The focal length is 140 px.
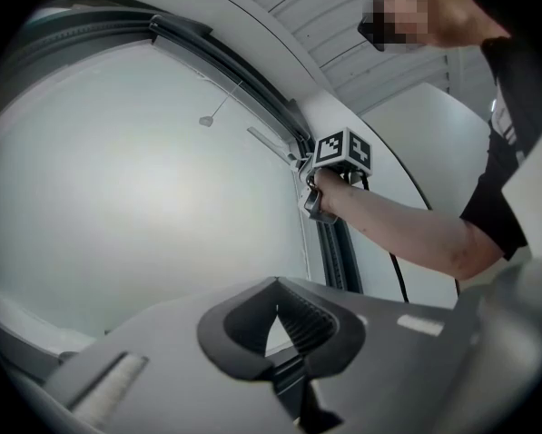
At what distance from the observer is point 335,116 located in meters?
0.582

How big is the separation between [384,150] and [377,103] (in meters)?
1.620

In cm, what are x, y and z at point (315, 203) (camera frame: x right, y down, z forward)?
(7.9, -2.3, 23.5)

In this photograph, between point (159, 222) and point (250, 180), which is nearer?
point (159, 222)

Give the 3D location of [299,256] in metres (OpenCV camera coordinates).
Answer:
(0.074, 0.105, 0.351)

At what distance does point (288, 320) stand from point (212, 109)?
1.558 ft

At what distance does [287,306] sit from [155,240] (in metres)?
0.166

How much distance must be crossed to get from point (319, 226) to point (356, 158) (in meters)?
0.241

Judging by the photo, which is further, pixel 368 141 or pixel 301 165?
pixel 368 141

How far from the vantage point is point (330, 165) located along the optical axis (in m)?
0.196

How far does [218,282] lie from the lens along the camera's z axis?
18.0cm

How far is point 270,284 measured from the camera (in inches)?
3.79

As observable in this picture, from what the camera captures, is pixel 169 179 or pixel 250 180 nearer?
pixel 169 179

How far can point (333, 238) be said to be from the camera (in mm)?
345

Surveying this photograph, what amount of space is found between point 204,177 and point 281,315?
23.6cm

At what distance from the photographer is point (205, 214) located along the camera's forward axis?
0.207m

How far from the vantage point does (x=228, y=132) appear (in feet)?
1.069

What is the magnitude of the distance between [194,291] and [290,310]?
13.2 cm

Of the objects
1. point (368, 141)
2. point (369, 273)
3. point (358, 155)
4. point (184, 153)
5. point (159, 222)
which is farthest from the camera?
point (368, 141)

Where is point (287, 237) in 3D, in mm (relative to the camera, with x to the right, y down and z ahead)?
(41, 52, 341)

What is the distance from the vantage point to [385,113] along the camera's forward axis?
15.19 inches

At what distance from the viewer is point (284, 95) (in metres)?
0.928

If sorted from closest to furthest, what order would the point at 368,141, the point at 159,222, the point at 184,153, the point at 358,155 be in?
the point at 159,222 < the point at 358,155 < the point at 184,153 < the point at 368,141
